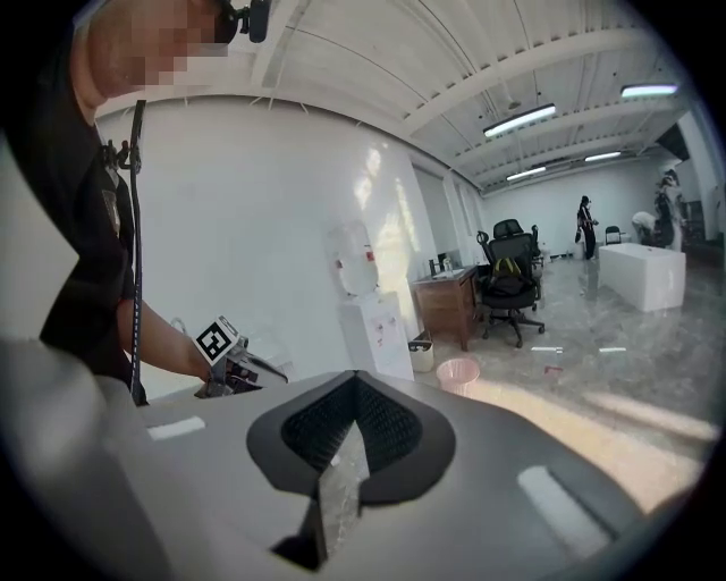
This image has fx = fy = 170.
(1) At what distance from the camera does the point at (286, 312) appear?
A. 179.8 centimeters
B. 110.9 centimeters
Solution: B. 110.9 centimeters
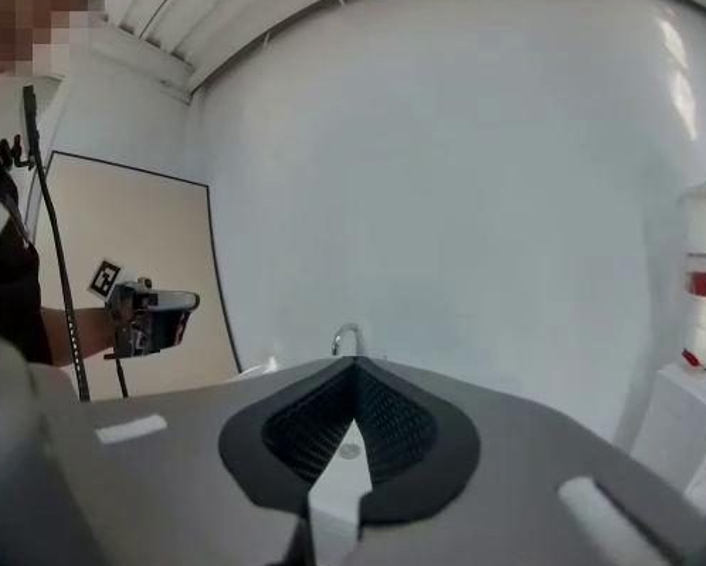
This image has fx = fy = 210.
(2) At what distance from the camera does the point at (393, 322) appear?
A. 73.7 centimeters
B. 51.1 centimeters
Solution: A. 73.7 centimeters
